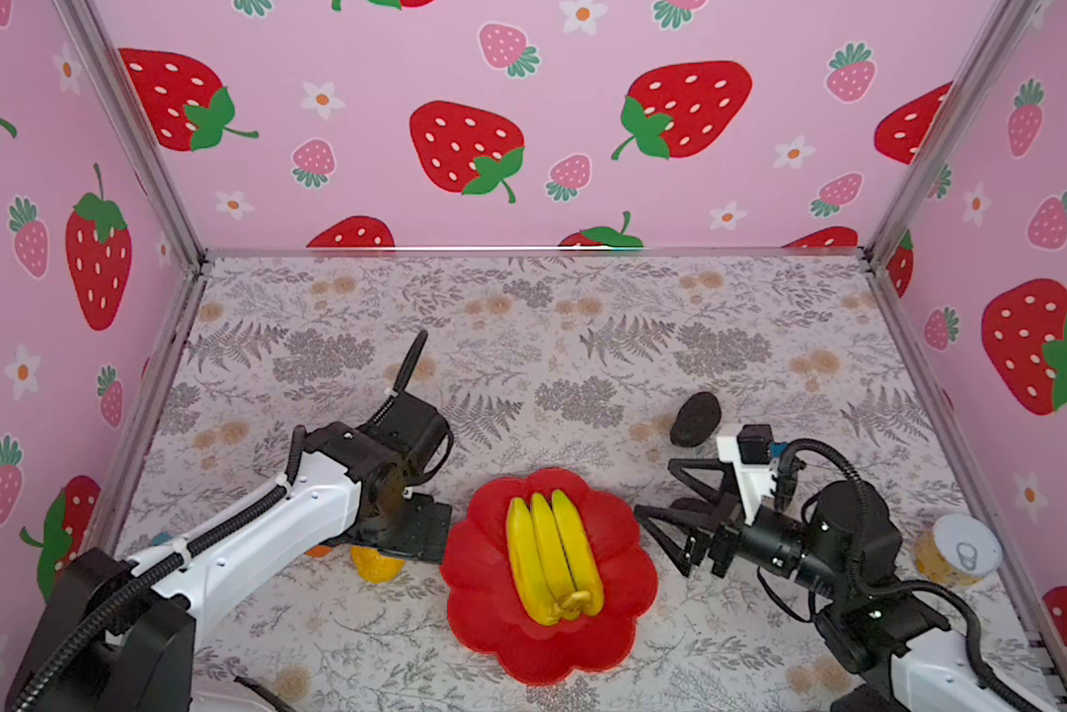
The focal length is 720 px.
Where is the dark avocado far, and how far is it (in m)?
(697, 417), 0.995 m
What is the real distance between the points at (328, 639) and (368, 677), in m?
0.067
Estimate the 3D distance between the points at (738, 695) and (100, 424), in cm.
89.5
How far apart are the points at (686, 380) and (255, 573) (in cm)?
73.0
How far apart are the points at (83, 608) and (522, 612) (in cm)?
51.8
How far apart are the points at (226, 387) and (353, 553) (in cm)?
35.6
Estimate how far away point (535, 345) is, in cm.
112.2
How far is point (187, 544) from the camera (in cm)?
46.7
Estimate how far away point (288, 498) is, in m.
0.546
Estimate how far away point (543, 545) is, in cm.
88.3
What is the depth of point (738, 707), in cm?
79.4
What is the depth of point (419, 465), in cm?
71.1
